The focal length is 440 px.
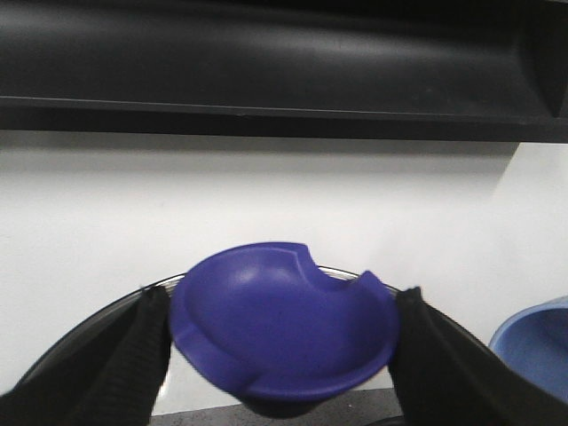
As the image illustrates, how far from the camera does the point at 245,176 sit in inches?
16.15

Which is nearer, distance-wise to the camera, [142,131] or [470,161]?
[142,131]

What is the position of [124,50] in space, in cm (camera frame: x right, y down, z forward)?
(-12.3, -11.2, 34.0)

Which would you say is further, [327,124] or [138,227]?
[138,227]

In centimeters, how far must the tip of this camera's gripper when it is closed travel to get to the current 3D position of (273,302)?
1.2

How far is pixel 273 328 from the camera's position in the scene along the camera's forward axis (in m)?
0.121

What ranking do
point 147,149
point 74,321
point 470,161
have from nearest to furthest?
point 147,149 → point 74,321 → point 470,161

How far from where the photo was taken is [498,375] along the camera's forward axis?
7.7 centimetres

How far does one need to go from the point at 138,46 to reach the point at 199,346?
11.84 inches

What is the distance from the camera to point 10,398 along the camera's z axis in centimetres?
6.2

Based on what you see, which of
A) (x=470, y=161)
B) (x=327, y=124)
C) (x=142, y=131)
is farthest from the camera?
(x=470, y=161)

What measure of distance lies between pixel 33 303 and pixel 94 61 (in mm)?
221

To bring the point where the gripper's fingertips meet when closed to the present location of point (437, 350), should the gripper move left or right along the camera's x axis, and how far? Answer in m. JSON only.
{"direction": "right", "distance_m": 0.030}

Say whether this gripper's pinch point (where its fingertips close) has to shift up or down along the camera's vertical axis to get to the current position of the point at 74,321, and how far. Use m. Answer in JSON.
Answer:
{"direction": "down", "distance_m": 0.083}

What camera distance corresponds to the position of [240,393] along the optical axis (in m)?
0.092

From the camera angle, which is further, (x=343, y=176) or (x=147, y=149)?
(x=343, y=176)

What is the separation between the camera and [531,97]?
406 millimetres

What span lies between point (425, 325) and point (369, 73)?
1.045 feet

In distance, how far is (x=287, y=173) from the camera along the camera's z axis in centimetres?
42.0

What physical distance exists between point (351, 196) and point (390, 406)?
0.243 meters

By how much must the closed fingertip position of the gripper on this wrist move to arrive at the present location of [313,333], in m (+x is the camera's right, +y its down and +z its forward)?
(0.008, 0.005, 0.004)

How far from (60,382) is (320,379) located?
0.051 metres

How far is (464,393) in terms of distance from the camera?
7.4 cm

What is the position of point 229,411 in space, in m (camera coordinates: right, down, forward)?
(-0.059, 0.230, 0.470)

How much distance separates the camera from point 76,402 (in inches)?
2.45

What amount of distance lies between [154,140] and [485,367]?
1.137ft

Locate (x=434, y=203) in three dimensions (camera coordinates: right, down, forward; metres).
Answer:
(0.158, 0.009, 0.463)
